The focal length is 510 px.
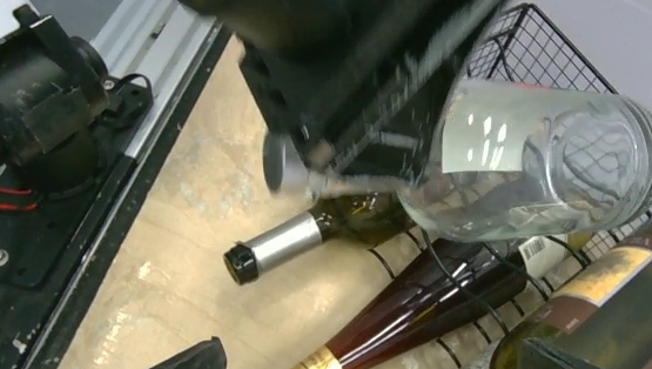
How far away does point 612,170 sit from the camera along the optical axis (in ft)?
0.787

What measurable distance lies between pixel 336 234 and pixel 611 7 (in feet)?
1.189

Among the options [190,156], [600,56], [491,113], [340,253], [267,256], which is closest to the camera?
[491,113]

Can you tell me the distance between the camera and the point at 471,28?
0.549ft

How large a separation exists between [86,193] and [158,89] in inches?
4.95

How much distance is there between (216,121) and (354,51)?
348 millimetres

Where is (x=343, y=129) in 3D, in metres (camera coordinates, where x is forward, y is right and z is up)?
(0.181, 0.007, 0.019)

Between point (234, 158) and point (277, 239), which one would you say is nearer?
point (277, 239)

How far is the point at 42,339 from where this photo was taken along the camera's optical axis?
0.379 metres

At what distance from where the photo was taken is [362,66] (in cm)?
16.7

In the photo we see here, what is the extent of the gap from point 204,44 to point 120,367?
32.1 centimetres

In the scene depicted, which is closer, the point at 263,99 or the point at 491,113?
the point at 263,99

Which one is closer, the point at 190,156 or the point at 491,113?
the point at 491,113

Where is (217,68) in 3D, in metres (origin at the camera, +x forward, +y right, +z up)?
(0.528, -0.105, 0.113)

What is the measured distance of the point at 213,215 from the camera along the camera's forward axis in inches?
17.56

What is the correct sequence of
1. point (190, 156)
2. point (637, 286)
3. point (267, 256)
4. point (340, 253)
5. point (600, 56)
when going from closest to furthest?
point (637, 286) < point (267, 256) < point (340, 253) < point (190, 156) < point (600, 56)

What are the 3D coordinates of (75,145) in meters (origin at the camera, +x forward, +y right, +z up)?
(0.397, -0.183, 0.028)

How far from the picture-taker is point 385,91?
6.89 inches

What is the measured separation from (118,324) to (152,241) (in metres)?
0.071

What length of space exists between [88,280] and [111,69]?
20.8cm

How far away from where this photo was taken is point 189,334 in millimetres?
393

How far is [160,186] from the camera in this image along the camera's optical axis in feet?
1.491

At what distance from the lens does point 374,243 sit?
0.407m
